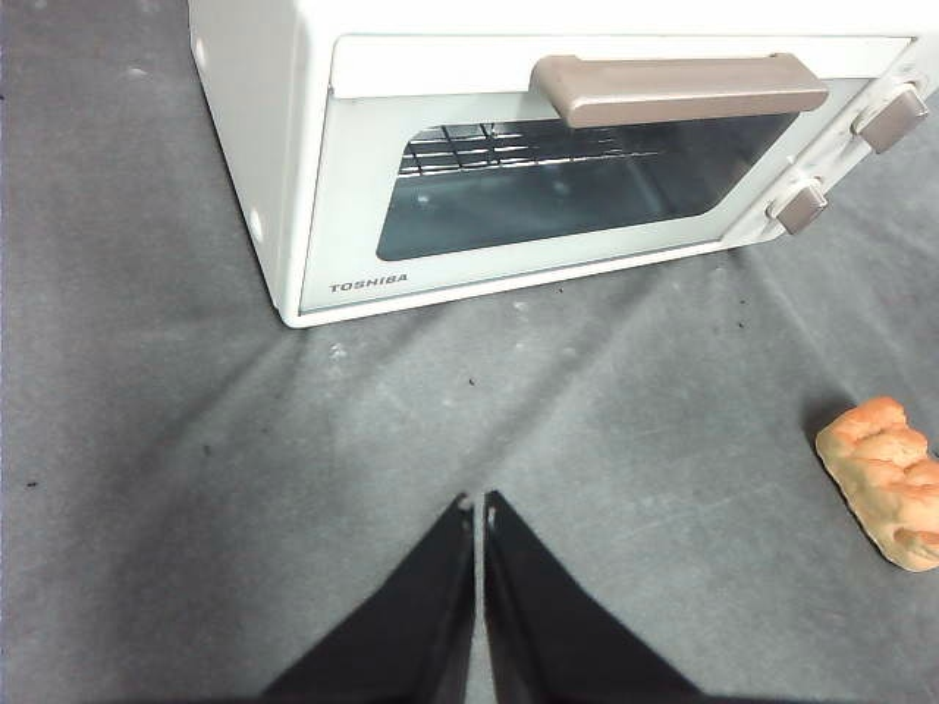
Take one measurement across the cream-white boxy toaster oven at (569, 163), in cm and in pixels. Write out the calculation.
Actual size ~ 38.0 cm
Edge pixels: (228, 163), (856, 163)
Size in the image = 856 - 228 = 628 px
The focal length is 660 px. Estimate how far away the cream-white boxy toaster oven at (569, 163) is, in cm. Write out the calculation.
Depth = focal length * actual size / size in the image = 660 * 38.0 / 628 = 39.9 cm
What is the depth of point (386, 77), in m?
0.22
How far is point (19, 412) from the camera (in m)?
0.31
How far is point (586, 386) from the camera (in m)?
0.41
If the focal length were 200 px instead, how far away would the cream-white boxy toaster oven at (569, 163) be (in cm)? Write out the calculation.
Depth = focal length * actual size / size in the image = 200 * 38.0 / 628 = 12.1 cm
